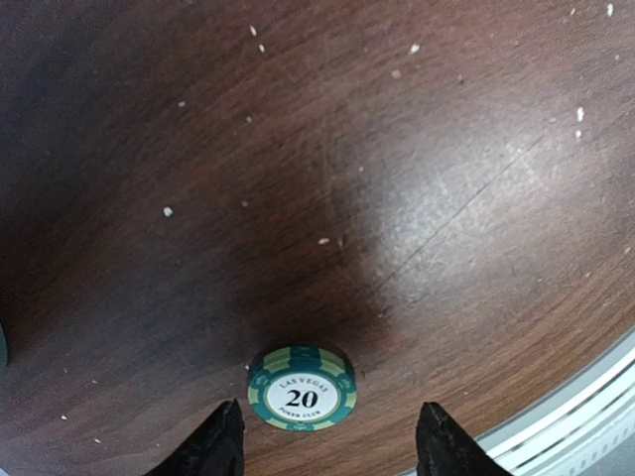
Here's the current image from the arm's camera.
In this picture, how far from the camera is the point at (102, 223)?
3.7 in.

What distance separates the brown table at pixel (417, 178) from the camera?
3.7 in.

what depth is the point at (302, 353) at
4.3 in.

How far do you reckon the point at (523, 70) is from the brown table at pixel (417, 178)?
2.1 in.

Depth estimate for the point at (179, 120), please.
3.3 in.

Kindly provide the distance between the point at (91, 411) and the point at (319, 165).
6.1 in.

